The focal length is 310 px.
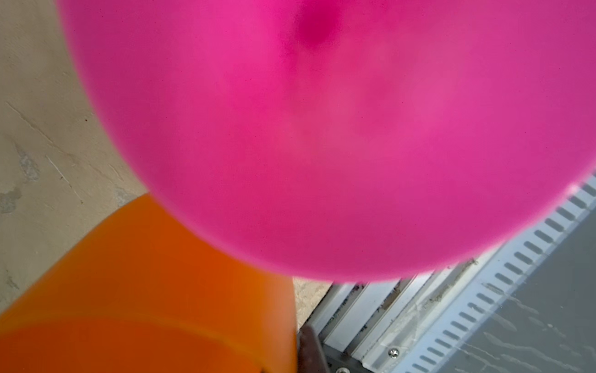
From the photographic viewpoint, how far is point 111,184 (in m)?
0.227

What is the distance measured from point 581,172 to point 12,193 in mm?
315

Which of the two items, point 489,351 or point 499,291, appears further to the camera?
point 489,351

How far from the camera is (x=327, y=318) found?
0.274 meters

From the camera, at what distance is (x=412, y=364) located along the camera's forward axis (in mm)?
294

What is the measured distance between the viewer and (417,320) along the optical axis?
10.78 inches

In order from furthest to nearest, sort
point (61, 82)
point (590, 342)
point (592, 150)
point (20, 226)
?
point (590, 342), point (20, 226), point (61, 82), point (592, 150)

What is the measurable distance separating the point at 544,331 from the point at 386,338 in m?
0.137

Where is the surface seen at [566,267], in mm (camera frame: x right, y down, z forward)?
(216, 60, 252)

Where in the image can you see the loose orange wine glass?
[109,331]

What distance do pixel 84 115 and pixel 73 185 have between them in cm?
5.3

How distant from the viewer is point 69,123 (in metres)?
0.210

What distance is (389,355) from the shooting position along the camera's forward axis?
0.289m

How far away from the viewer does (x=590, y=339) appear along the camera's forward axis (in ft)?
0.918

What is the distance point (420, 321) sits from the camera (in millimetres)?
275

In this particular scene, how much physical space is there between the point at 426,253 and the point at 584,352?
1.167 ft

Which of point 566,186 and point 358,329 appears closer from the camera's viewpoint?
point 566,186

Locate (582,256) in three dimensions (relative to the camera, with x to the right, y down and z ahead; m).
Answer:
(0.226, 0.051, 0.248)
